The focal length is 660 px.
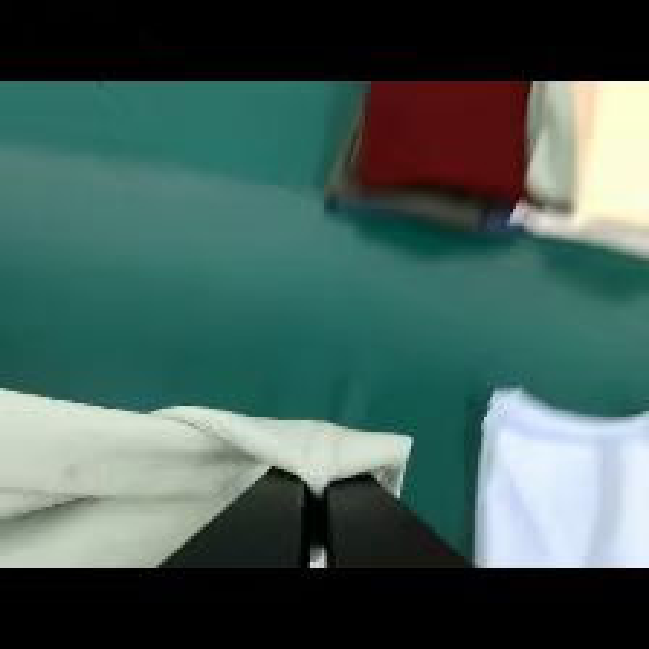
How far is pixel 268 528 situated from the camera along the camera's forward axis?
0.389 ft

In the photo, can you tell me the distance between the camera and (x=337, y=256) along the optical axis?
2.255ft

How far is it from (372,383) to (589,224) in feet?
0.88

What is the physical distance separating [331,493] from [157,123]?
0.72 meters

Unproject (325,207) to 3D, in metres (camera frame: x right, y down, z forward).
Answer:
(0.047, -0.165, 0.714)

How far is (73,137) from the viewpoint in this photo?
2.513 feet

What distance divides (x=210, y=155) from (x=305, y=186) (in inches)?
4.65

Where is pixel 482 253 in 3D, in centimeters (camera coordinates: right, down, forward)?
(20.8, -11.1, 68.7)

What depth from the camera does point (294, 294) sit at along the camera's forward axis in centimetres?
66.8

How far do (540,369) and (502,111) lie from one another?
27.9 cm

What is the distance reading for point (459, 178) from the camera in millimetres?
664

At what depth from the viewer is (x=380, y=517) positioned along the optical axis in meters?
0.12

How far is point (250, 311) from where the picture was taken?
26.01 inches

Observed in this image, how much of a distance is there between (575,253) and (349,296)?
9.46 inches

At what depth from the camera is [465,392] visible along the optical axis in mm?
622

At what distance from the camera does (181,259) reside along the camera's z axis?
688 millimetres

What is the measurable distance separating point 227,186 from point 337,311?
0.20 meters

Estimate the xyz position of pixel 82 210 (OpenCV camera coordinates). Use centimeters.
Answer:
(-21.5, -16.3, 71.7)
